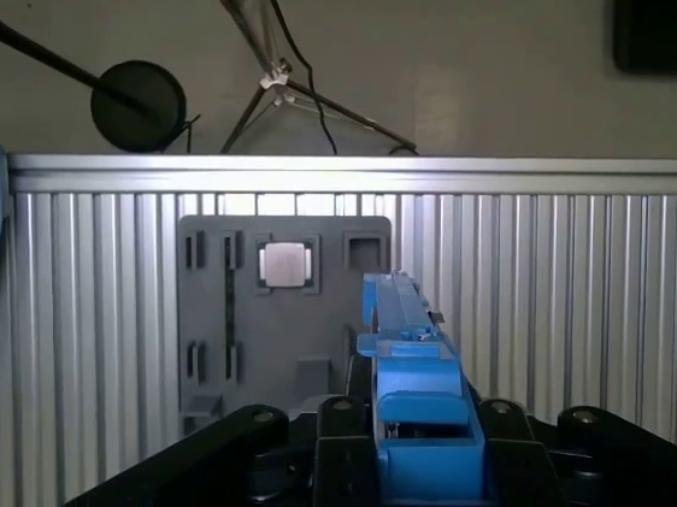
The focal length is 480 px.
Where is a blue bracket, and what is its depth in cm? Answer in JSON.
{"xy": [429, 437], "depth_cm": 10.8}
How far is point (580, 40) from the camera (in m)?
1.342
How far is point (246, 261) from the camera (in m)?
0.460
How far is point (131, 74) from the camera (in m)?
1.185
